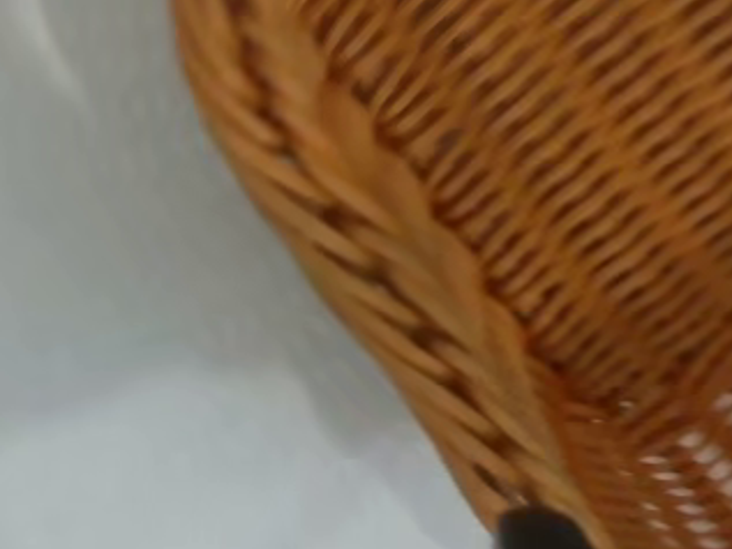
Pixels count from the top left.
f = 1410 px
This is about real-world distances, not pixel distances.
The direct distance between the spot at pixel [439, 77] and the spot at pixel [580, 347] works out to 7.3 centimetres.
The range from the camera to the spot at pixel [229, 132] is 21.9 centimetres.
As the crow flies, the spot at pixel [229, 132] to the spot at pixel [446, 95] is 9.7 centimetres.
